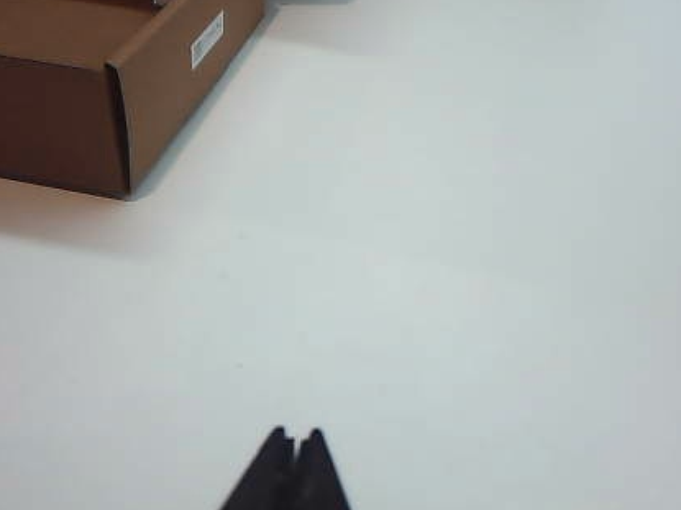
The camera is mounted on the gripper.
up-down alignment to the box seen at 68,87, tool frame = Down 3.8 centimetres.
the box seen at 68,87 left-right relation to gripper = Left.
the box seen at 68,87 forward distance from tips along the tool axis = 19.1 centimetres.
